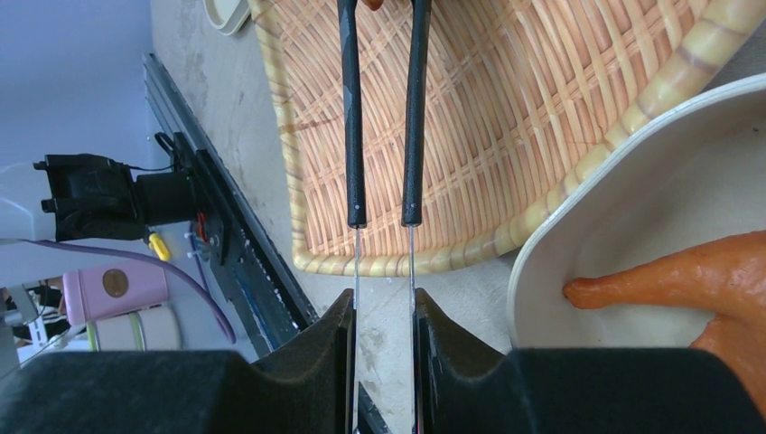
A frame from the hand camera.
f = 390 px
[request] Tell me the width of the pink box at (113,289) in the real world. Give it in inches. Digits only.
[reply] 3.6
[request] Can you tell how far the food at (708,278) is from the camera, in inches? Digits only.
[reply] 3.5
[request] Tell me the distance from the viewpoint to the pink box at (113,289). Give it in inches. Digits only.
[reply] 27.8
